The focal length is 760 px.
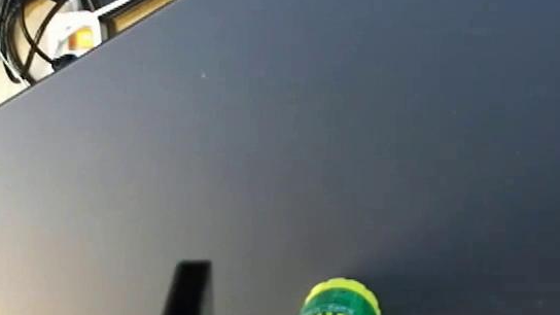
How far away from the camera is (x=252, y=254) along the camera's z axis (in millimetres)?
301

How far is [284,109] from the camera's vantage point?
0.972 feet

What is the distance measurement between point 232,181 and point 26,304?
4.09 inches

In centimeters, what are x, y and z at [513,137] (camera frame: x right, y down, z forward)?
(8.7, -0.7, 28.4)

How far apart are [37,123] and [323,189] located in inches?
4.75

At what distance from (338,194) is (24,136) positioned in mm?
131

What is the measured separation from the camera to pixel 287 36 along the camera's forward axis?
29.5 cm

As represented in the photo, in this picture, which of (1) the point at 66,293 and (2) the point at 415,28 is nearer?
(2) the point at 415,28

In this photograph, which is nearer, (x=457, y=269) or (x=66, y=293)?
(x=457, y=269)

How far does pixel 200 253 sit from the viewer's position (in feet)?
1.00

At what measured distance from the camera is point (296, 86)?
0.29 meters

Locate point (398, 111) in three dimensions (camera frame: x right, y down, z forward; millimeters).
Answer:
(45, -17, 290)

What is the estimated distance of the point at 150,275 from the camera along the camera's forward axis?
0.31m

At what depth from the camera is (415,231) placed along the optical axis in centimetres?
29.1

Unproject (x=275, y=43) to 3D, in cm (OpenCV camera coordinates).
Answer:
(-0.2, -4.4, 29.5)

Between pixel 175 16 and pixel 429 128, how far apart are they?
0.11m

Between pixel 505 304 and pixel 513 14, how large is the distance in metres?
0.11

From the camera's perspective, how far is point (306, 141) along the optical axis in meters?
0.30

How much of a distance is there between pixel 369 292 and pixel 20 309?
0.484 feet

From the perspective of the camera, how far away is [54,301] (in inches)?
12.38
